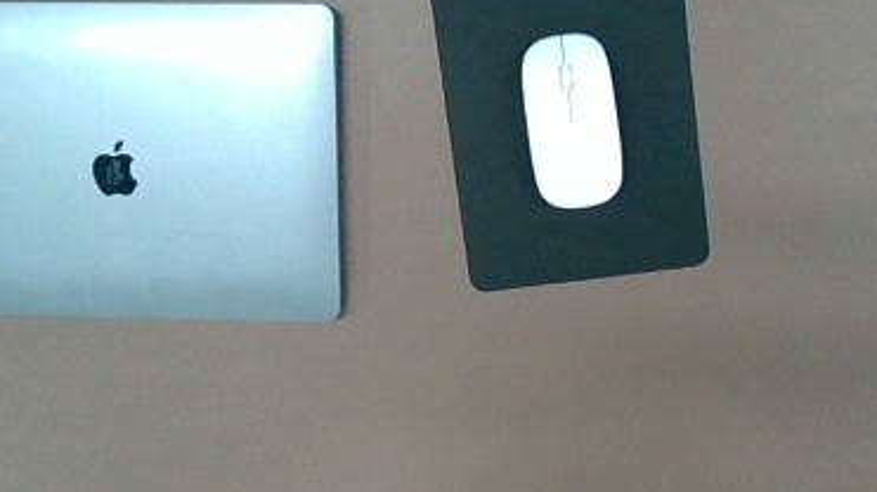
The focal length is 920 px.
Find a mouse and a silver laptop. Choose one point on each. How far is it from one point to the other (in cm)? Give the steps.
Mouse: at (566, 69), depth ~ 58.2 cm
Silver laptop: at (102, 159), depth ~ 61.3 cm
Difference in the image plane ~ 31.4 cm
Depth difference = 61.3 - 58.2 = 3.1 cm
Straight-line distance = sqrt(difference in the image plane**2 + depth difference**2) = sqrt(31.4**2 + 3.1**2) = 31.6 cm
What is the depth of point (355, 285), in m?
0.630
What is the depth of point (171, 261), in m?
0.624
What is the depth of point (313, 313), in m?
0.628
